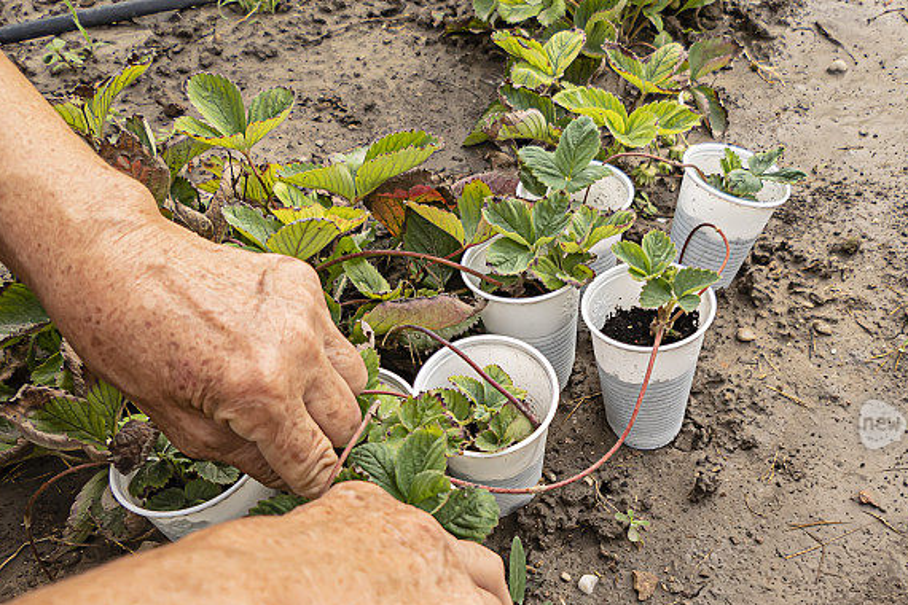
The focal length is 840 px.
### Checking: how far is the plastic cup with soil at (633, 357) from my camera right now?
About 40.8 cm from the camera.

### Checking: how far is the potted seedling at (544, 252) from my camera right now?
About 43.2 cm from the camera.

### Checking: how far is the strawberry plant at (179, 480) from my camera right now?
About 37.7 cm from the camera.

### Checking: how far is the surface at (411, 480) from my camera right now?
About 30.6 cm from the camera.

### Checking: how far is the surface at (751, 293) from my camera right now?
About 52.1 cm from the camera.

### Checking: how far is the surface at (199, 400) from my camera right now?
About 26.8 cm from the camera.

